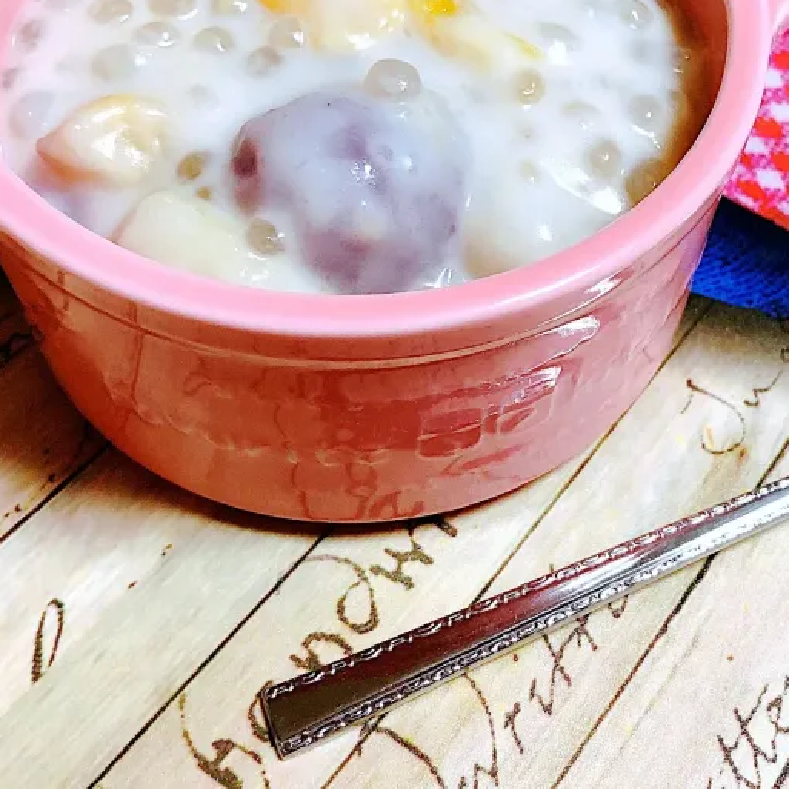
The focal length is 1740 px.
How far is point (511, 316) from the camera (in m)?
0.211
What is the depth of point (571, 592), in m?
0.248
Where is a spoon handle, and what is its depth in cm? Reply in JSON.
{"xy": [569, 592], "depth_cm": 24.8}
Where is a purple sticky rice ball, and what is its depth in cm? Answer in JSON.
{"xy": [357, 186], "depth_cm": 22.5}
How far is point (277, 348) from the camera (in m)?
0.208
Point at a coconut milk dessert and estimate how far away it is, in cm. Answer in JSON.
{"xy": [349, 82], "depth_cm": 24.6}
